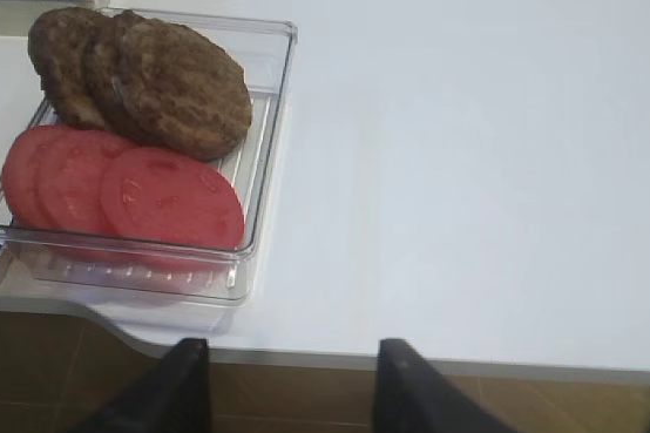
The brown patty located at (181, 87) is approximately 86 mm in width.
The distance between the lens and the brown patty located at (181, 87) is 346 mm.
